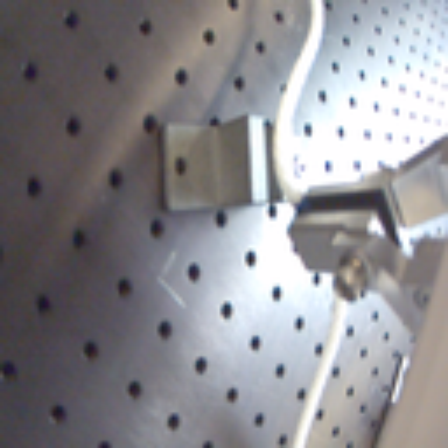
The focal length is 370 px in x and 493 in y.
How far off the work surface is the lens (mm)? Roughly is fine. 148 mm
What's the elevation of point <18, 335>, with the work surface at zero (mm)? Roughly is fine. 0 mm
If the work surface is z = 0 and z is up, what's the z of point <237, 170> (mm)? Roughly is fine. 18 mm
